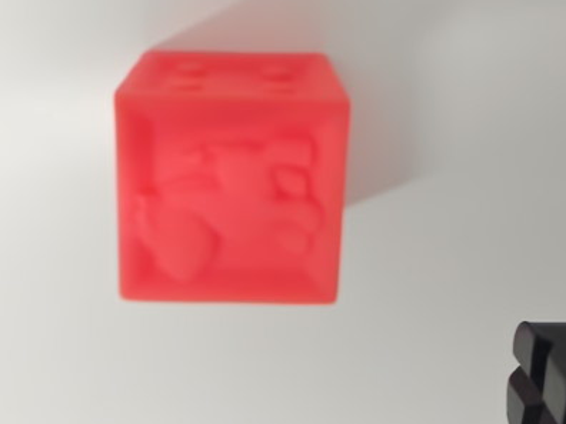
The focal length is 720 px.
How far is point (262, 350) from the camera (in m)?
0.240
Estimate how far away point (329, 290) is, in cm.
17.8
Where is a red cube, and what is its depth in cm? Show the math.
Location: (233, 137)
Edge pixels: (119, 175), (343, 178)
Apparent size = sqrt((343 - 119)^2 + (178 - 175)^2) = 224 px
True size: about 5.3 cm
Distance = focal length * true size / apparent size = 720 * 5.3 / 224 = 17.0 cm
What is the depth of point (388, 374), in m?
0.243
